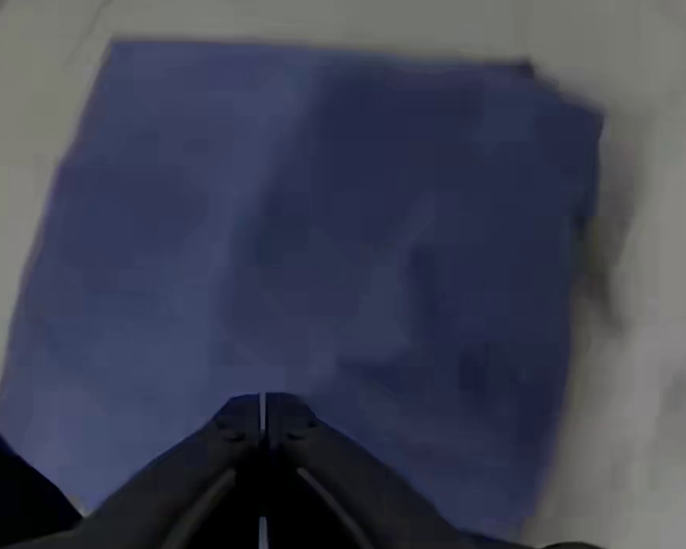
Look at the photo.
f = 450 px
Q: depth check: the spot at pixel 180,124 vs the spot at pixel 487,149, which is farther
A: The spot at pixel 180,124
Q: Say whether the spot at pixel 366,380 sits closer to the lens than the spot at pixel 203,471 does. Return a boolean.
A: False
Q: What's the camera's distance to the spot at pixel 482,92?
A: Approx. 15.3 cm
Q: Verify: the spot at pixel 506,473 has smaller depth from the camera than the spot at pixel 252,308. Return a boolean.
A: True
Q: Please compute the straight-line distance between the spot at pixel 482,92 and the spot at pixel 366,380.
A: Approx. 11.1 cm
